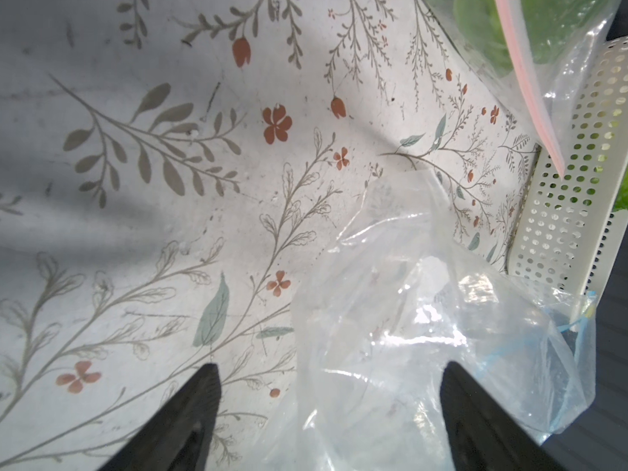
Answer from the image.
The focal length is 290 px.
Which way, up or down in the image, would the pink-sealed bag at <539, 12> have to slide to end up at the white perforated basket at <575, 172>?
down
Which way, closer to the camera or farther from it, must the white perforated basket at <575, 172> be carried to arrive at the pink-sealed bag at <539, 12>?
closer
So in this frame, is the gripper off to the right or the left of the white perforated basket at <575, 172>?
left
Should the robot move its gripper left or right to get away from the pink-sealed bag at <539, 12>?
left
